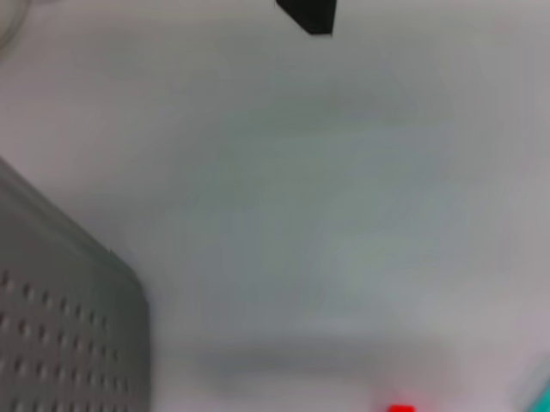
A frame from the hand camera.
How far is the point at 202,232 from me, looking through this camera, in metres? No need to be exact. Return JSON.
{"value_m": 0.27}
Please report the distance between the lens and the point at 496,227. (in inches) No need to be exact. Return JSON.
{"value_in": 10}
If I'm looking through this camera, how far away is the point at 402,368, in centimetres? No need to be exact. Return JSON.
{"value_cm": 23}
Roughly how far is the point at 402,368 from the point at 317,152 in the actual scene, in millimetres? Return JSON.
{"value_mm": 113}
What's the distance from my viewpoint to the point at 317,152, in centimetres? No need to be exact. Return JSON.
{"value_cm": 27}
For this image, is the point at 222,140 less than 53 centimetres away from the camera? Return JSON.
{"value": true}
